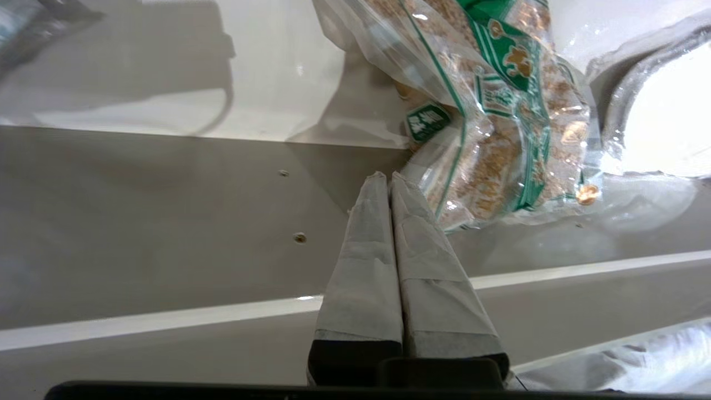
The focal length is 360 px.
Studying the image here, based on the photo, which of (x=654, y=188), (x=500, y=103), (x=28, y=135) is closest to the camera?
(x=500, y=103)

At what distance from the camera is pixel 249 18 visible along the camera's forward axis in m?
0.241

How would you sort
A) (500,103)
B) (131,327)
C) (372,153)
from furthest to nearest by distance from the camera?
(372,153)
(500,103)
(131,327)

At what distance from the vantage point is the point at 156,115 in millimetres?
262

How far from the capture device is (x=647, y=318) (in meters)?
0.280

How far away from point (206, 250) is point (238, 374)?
0.071 meters

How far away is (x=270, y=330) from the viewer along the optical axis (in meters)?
0.196

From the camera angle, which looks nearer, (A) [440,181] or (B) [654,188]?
(A) [440,181]

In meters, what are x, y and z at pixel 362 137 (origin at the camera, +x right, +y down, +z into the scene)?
(0.006, -0.059, 0.321)

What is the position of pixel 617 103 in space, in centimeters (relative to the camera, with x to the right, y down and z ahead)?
(24.4, -9.4, 33.3)

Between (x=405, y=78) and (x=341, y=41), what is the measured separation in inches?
3.10

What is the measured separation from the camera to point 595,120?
0.304m

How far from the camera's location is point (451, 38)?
200 mm

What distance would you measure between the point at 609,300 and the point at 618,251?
58 mm

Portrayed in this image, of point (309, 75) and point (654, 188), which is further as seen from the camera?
point (654, 188)

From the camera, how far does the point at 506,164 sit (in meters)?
0.220

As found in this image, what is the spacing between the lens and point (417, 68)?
20.1 centimetres

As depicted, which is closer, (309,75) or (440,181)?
(440,181)

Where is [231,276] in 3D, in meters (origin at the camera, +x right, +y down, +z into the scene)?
(-0.069, 0.040, 0.200)

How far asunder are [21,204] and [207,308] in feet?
0.410

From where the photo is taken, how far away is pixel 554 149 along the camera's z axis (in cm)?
31.4

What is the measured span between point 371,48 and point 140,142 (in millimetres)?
179

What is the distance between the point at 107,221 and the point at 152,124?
0.298 feet
